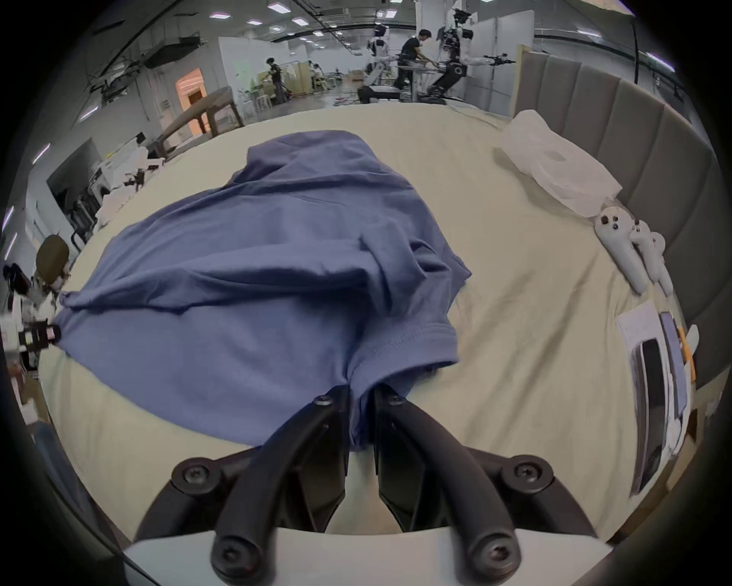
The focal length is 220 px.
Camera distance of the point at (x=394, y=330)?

12.1 cm

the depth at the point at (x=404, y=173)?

24.2 cm

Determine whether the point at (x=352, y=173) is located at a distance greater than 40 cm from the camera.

No

